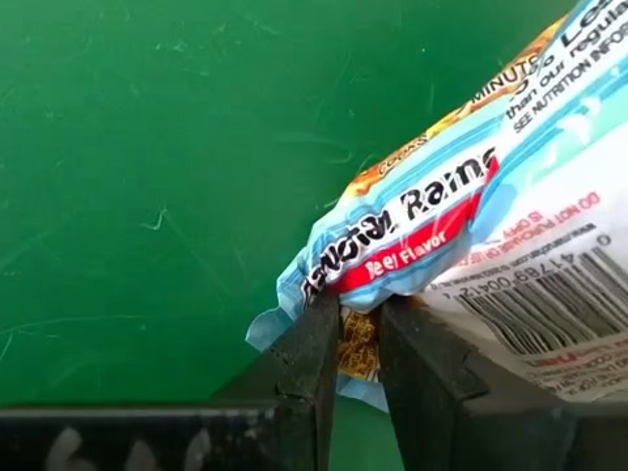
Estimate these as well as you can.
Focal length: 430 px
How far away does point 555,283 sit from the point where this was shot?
~7.9 cm
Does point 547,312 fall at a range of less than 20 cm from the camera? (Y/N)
Y
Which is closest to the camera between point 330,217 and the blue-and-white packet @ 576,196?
the blue-and-white packet @ 576,196
